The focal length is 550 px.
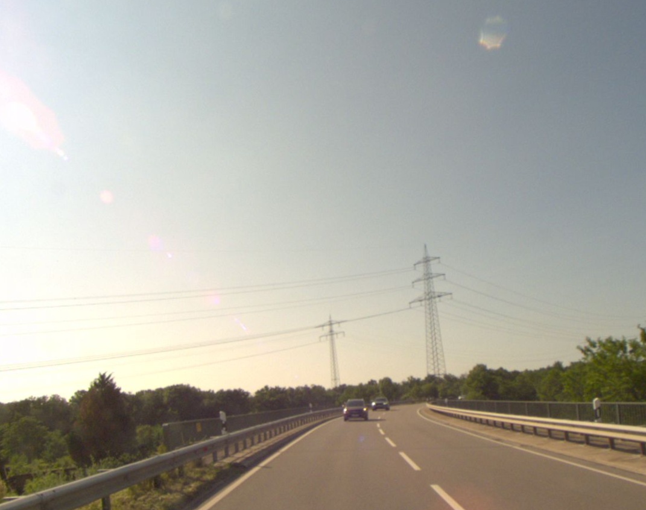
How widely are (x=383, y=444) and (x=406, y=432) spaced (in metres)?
6.29

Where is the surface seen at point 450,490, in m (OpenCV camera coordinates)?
(2.21, 3.97, 8.82)

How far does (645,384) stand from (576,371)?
229 inches

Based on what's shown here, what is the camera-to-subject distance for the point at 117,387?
62.6 metres

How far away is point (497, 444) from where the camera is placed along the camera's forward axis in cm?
1686

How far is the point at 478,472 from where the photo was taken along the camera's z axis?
10.9m

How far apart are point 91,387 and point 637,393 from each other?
56565 millimetres

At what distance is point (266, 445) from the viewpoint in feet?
59.9

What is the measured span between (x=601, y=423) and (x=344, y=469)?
19.8 feet

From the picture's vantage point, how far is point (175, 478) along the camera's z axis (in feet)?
31.8

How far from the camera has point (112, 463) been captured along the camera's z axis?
52868mm

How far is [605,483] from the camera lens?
9127 millimetres

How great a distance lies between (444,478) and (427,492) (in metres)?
1.58

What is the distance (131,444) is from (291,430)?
42192mm

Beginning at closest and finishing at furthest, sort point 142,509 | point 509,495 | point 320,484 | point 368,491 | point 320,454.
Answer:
point 142,509 < point 509,495 < point 368,491 < point 320,484 < point 320,454

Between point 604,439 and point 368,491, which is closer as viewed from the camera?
point 368,491

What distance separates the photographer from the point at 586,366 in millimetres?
36062

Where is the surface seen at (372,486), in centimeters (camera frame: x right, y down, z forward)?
(91, 415, 940)

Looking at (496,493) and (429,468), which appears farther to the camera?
(429,468)

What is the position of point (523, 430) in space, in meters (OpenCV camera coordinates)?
(7.83, 6.69, 20.49)

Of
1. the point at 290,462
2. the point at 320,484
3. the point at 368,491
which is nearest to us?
the point at 368,491

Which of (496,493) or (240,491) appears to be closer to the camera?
(496,493)

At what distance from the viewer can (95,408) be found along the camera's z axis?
59.5m
